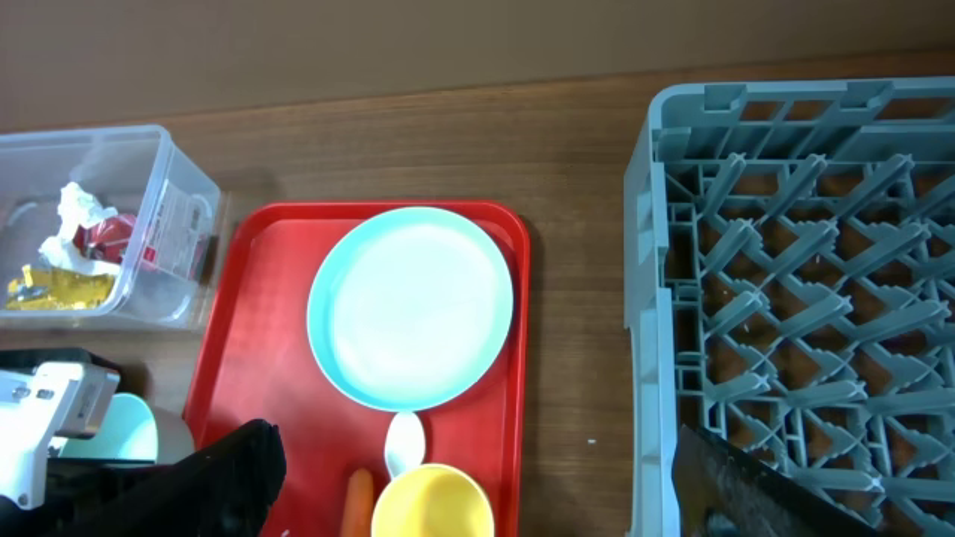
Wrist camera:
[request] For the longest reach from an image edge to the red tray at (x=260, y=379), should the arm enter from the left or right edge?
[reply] Right.
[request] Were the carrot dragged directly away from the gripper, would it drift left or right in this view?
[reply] Left.
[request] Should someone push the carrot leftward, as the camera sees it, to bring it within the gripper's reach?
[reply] No.
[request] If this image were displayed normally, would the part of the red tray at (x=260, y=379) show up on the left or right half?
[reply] Left.
